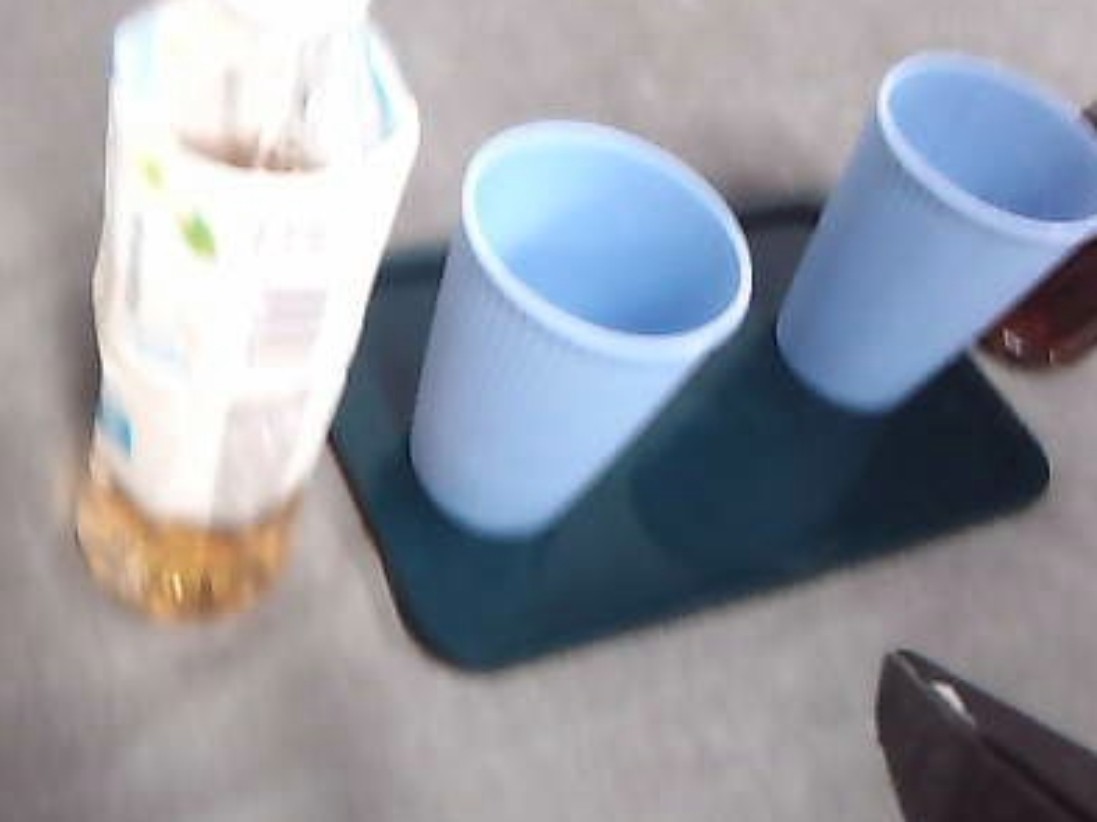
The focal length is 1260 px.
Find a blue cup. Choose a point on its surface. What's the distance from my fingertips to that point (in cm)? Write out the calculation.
Where the fingertips would meet: at (423, 695), depth ≈ 12.3 cm
Blue cup: at (600, 263), depth ≈ 38.8 cm
Forward = object depth - fingertip depth = 38.8 - 12.3 = 26.5 cm
Right of the fingertips ≈ 5.6 cm
Down from the fingertips ≈ -6.9 cm
Straight-line distance = √(forward² + right² + down²) = √(26.5² + 5.6² + (-6.9)²) = 28.0 cm
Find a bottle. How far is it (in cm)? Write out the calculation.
Position in the image: (260, 104)
Opposite edges: (107, 215), (382, 241)
Size in the image = √((382 - 107)² + (241 - 215)²) = 276 px
Real size ≈ 5.6 cm
Depth = focal length · real size / size in the image = 1260 · 5.6 / 276 = 25.6 cm
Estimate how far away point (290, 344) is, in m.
0.271
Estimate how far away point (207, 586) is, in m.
0.346
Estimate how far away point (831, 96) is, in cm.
61.1
